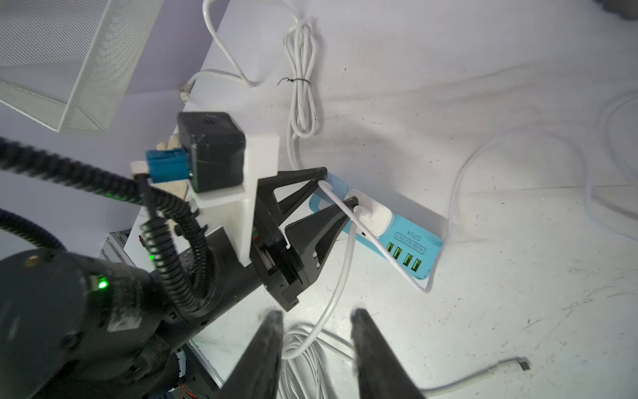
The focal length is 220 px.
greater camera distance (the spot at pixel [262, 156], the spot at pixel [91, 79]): spot at pixel [91, 79]
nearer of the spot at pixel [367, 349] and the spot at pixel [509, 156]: spot at pixel [367, 349]
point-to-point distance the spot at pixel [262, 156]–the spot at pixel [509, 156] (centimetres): 27.0
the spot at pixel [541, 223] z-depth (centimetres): 22.8
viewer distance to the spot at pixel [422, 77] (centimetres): 28.6
